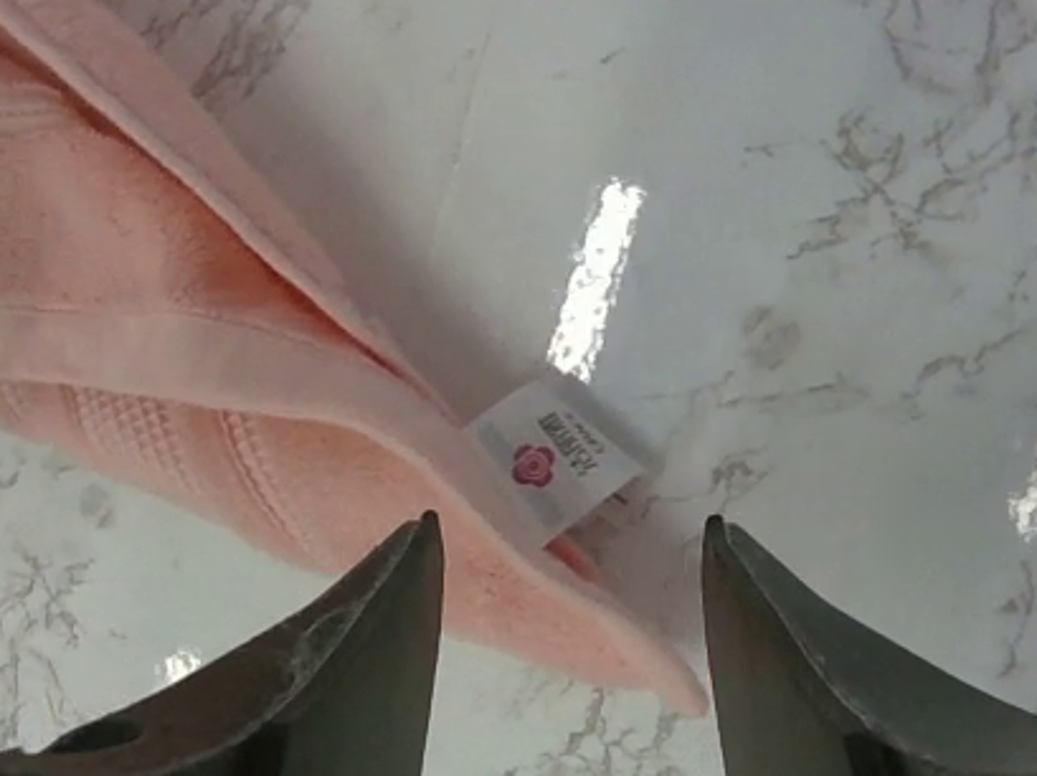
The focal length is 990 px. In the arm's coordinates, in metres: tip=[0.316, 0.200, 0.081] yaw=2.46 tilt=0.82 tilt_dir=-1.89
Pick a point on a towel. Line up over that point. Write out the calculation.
Towel: pixel (19, 221)
Where the gripper would land: (685, 473)
Error right in the picture ≈ -0.170 m
Error up in the picture ≈ 0.058 m
Picture right, in the arm's axes = (cos(yaw), sin(yaw)) = (cos(2.46), sin(2.46)) = (-0.777, 0.630)
Picture up, in the arm's axes = (-sin(yaw), cos(yaw)) = (-0.630, -0.777)
Move = error right × picture right + error up × picture up = -0.170 × (-0.777, 0.630) + 0.058 × (-0.630, -0.777) = (0.096, -0.152) m
Target = tip + move = (0.316, 0.200) + (0.096, -0.152) = (0.412, 0.048) m
Distance to move = √(0.096² + (-0.152)²) = 0.180 m
Lined up before moving (within 0.02 m)? 0.180 ≥ 0.02, so no
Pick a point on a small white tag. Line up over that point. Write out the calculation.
Small white tag: pixel (553, 455)
Where the gripper would land: (685, 473)
Error right in the picture ≈ -0.025 m
Error up in the picture ≈ 0.005 m
Picture right, in the arm's axes = (cos(yaw), sin(yaw)) = (cos(2.46), sin(2.46)) = (-0.777, 0.630)
Picture up, in the arm's axes = (-sin(yaw), cos(yaw)) = (-0.630, -0.777)
Move = error right × picture right + error up × picture up = -0.025 × (-0.777, 0.630) + 0.005 × (-0.630, -0.777) = (0.016, -0.020) m
Target = tip + move = (0.316, 0.200) + (0.016, -0.020) = (0.332, 0.180) m
Distance to move = √(0.016² + (-0.020)²) = 0.026 m
Lined up before moving (within 0.02 m)? 0.026 ≥ 0.02, so no
